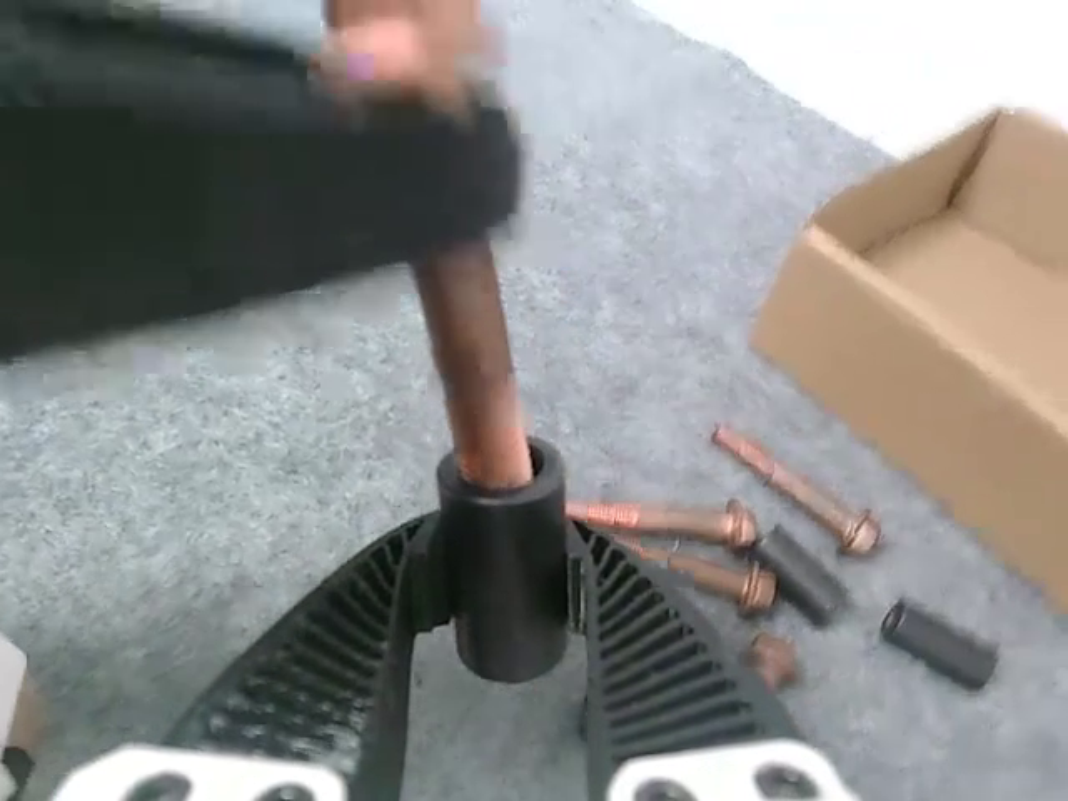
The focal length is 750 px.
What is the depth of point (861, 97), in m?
0.477
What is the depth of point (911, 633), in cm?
26.6
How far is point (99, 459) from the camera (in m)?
0.280
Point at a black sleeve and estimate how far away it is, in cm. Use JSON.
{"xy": [504, 568], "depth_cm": 11.6}
